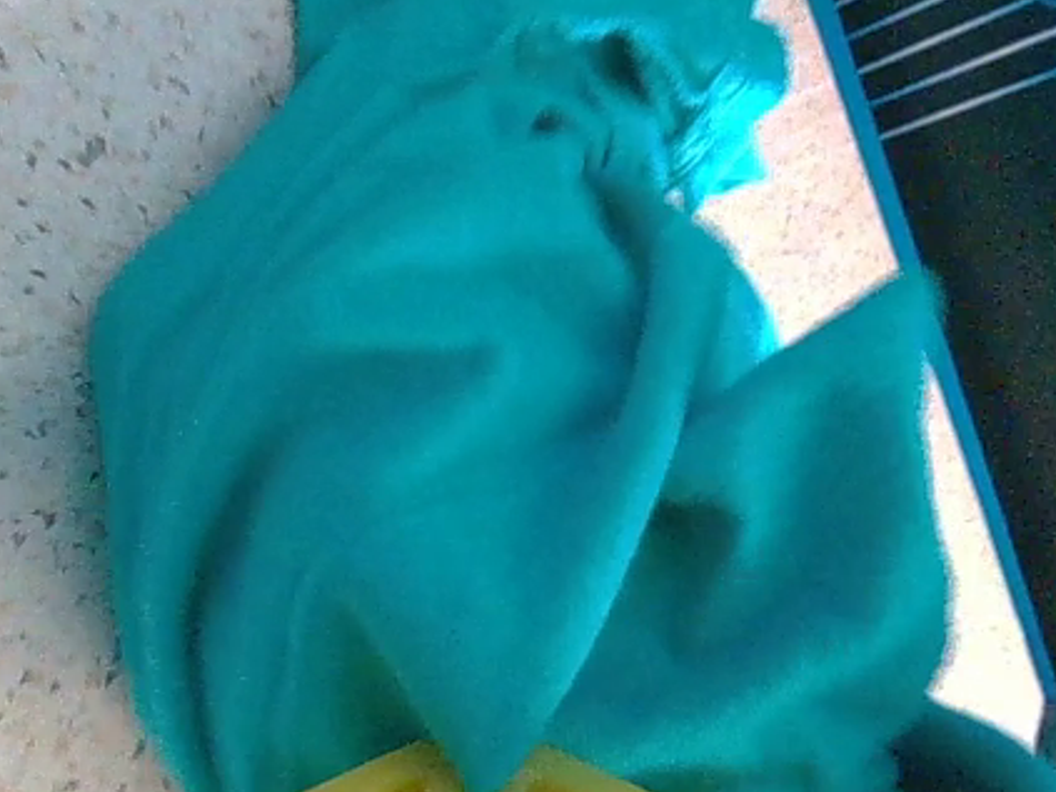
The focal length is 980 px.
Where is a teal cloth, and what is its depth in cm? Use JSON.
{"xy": [478, 475], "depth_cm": 11.7}
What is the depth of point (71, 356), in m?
0.164
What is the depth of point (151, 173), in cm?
18.1
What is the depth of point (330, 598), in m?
0.109
